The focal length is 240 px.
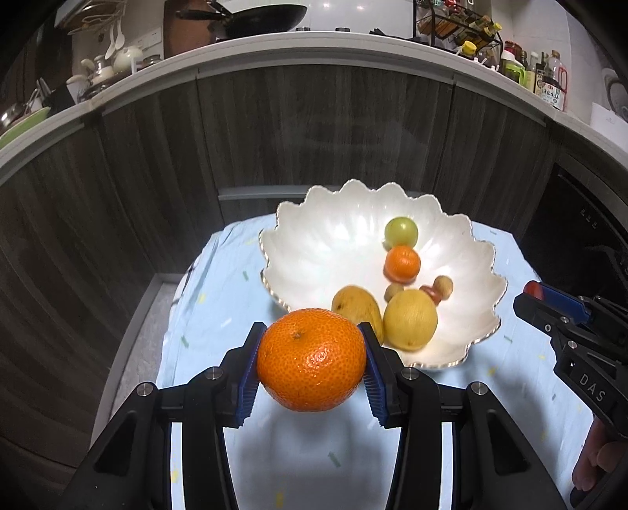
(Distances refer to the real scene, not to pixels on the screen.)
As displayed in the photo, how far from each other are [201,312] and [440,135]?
610 mm

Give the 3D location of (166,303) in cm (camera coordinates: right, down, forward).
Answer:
(-59.1, 14.8, 85.2)

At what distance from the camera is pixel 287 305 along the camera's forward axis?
20.5 centimetres

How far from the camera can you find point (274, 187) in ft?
1.948

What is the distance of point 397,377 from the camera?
7.2cm

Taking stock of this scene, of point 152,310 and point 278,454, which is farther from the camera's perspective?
point 152,310

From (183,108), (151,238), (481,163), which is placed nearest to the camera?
(183,108)

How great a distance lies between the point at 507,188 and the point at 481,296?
1.843 ft

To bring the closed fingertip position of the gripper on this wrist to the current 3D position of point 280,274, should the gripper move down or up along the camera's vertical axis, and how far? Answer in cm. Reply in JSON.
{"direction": "up", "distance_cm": 2.7}

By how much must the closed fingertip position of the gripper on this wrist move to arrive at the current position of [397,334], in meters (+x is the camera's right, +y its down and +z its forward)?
(0.078, 0.026, 0.072)

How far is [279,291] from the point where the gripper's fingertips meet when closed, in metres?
0.095

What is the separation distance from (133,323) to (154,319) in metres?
0.102

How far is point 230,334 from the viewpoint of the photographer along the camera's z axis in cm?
24.0

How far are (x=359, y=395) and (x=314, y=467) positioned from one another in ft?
0.262

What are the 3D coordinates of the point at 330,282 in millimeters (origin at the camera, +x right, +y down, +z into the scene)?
(23, 18, 293)

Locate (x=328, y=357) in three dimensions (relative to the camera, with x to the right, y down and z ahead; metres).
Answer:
(0.006, 0.032, 0.082)

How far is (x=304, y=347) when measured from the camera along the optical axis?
8.4 cm

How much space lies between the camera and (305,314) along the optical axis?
0.325ft

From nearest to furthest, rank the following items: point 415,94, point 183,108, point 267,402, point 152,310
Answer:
1. point 267,402
2. point 415,94
3. point 183,108
4. point 152,310

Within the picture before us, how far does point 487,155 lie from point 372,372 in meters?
0.681

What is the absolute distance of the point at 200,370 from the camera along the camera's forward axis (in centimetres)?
20.7

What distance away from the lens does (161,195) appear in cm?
60.0

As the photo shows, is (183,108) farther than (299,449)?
Yes

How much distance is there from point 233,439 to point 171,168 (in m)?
0.648

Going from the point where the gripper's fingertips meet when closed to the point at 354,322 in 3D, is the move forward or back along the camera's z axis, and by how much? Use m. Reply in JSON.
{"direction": "forward", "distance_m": 0.075}

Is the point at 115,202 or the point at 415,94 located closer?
the point at 415,94

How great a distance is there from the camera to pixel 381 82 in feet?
1.282
